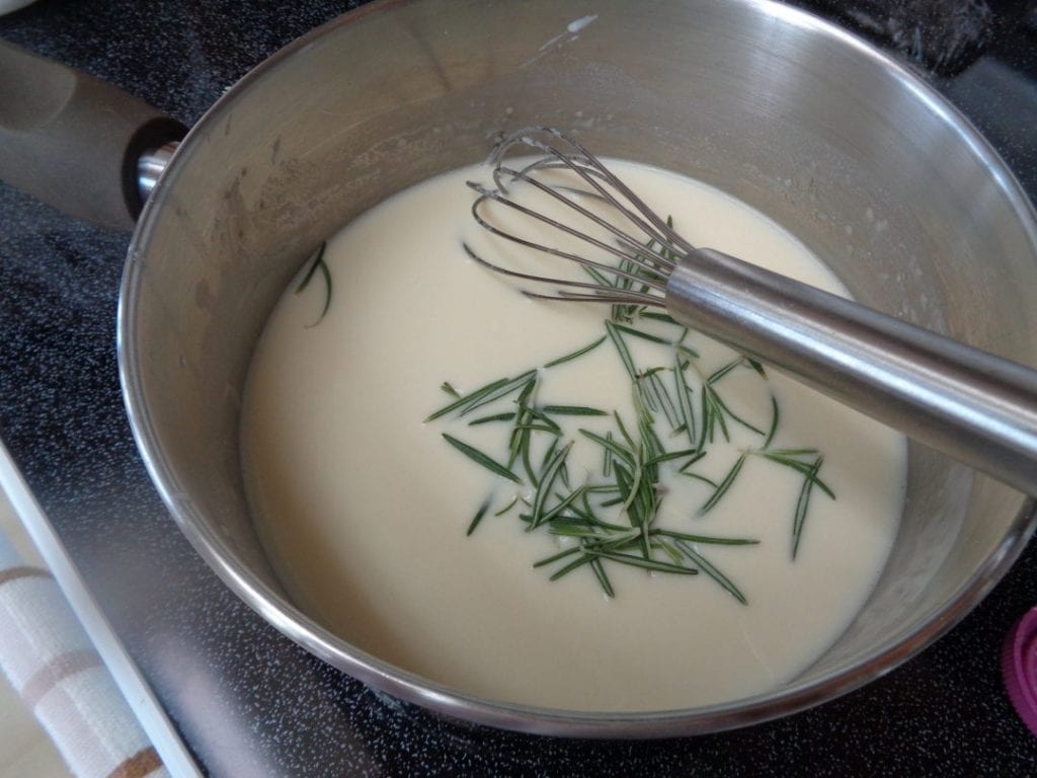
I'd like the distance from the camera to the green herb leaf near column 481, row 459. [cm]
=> Roughly 34.9 cm from the viewpoint.
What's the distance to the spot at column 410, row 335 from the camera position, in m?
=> Estimated at 0.378 m.
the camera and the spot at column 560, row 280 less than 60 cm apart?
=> yes
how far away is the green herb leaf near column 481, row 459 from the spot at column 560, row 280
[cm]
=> It's about 6.3 cm.
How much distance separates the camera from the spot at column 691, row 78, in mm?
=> Maybe 387 mm.
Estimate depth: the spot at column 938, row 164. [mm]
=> It's 346 mm away.
